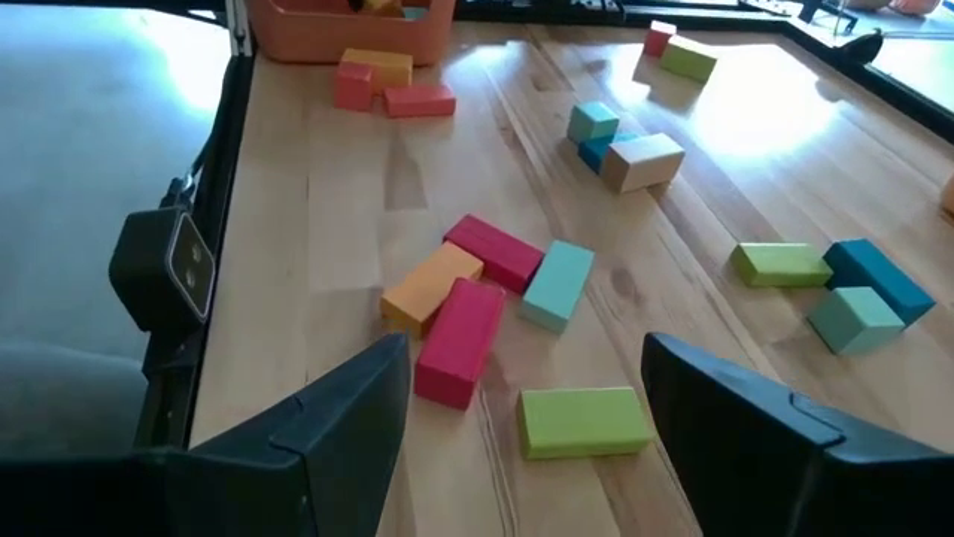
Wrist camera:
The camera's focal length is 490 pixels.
Estimate how far the tan block located at (644, 158) sits to the left or right of the gripper tips. Round it.
11 cm right.
Estimate how far the orange block located at (412, 299) sits to the left or right of the gripper tips. Round it.
5 cm left.
Estimate how far the red block located at (449, 370) sits to the left or right of the gripper tips. Round it.
3 cm left.
Estimate how far the blue block located at (862, 267) sits to the left or right of the gripper tips. Round it.
24 cm right.
Is the red block located at (449, 370) beyond where the jaws end up after a 17 cm advance along their pointing direction? Answer yes or no.
No.
Robot self-check: advance 10 cm in gripper direction; still short of the blue block located at (862, 267)? Answer yes or no.
Yes.
